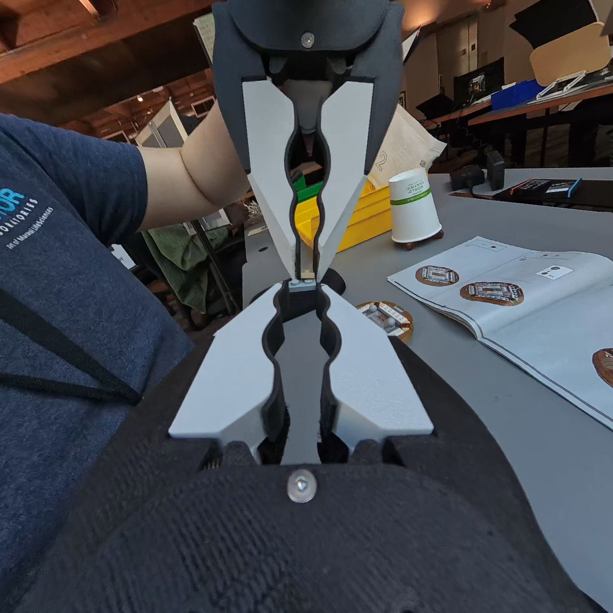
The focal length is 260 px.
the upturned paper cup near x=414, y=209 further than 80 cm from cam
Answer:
Nope.
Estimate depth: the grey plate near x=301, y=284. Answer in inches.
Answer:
5.8
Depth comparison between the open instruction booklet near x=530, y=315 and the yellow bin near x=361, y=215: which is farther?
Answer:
yellow bin
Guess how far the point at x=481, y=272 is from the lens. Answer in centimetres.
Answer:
36.1
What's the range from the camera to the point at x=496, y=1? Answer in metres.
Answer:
4.708
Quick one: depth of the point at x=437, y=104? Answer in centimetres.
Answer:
211.1
